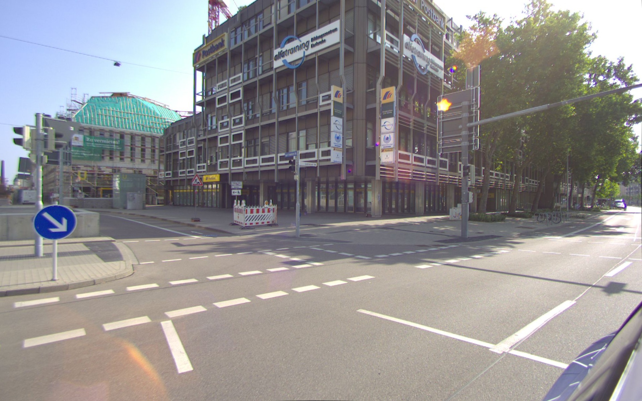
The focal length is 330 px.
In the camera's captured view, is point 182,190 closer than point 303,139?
No

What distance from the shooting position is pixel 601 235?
54.5ft

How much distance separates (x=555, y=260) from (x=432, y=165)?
24.1m

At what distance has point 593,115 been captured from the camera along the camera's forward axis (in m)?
28.0

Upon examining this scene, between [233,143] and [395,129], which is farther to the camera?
[233,143]

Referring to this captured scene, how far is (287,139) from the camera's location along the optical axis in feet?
96.7

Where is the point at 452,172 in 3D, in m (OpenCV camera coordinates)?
(13.45, -2.34, 32.97)

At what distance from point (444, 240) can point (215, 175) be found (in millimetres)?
27359

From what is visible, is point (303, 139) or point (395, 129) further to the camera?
point (303, 139)

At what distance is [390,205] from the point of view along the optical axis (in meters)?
32.8

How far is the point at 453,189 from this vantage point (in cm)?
3699

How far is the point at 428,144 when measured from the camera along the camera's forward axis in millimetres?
32145

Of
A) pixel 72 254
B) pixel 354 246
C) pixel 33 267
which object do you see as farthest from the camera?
pixel 354 246

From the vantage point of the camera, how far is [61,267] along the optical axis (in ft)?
22.3

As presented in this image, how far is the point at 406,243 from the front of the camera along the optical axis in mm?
12751

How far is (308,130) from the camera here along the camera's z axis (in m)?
27.7

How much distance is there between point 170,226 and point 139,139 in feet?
164

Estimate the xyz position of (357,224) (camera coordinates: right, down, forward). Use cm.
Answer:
(239, 158, 1961)

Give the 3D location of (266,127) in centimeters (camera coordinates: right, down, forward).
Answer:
(-474, -624, 3129)

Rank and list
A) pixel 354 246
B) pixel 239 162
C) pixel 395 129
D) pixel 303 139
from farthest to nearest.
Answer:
pixel 239 162
pixel 303 139
pixel 395 129
pixel 354 246

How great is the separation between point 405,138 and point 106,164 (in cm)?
5234

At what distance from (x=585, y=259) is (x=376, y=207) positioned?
1731 centimetres

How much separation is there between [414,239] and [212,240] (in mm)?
8171
